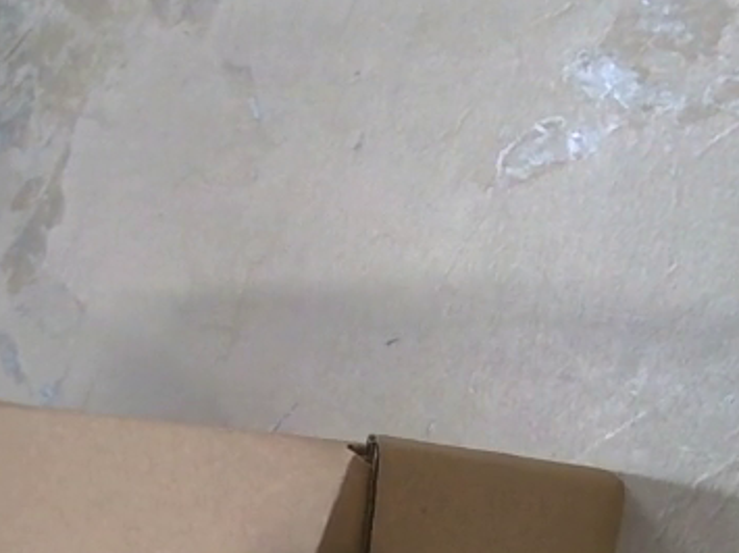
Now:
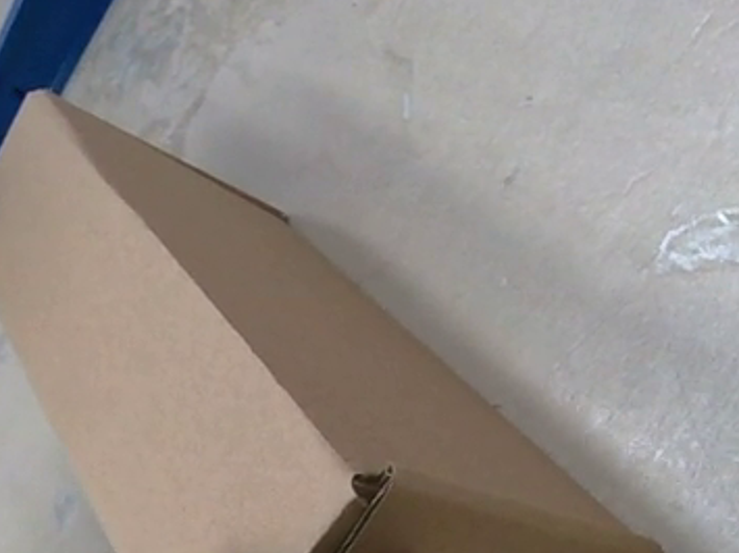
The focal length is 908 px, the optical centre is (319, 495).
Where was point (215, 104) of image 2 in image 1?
[82, 152]
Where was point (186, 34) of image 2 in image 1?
[40, 96]
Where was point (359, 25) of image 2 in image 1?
[196, 49]
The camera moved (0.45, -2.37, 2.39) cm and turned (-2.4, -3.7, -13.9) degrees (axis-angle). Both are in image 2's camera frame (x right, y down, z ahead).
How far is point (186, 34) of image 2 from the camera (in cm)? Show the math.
In image 1: (40, 96)
Lens distortion: small
Corrected for the turn = (40, 96) rotated by (2.4, 3.7, 13.9) degrees = (206, 7)
Disparity in y = 7 − 34 = -27 px
Pixels from centre = 7 − 495 = -488 px
Depth = (focal length × move down − pixels from centre × move ahead) / disparity = (908 × (-2.37) − (-488) × 2.39) / (-27) = (-2151.96 − (-1166.32)) / (-27) = -985.64 / (-27) = 36.5 cm
